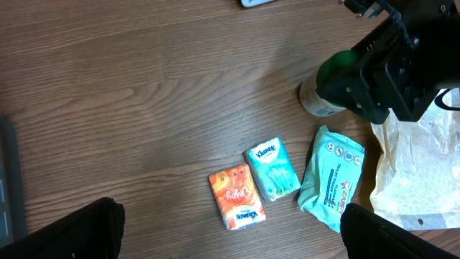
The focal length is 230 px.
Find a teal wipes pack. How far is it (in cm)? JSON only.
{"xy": [333, 172], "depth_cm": 31.4}
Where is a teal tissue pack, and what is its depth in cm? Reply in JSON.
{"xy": [267, 157], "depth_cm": 30.3}
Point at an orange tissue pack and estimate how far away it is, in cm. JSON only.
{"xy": [232, 183], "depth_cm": 29.3}
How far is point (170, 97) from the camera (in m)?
0.333
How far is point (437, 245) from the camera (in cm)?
33.2
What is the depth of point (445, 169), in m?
0.318
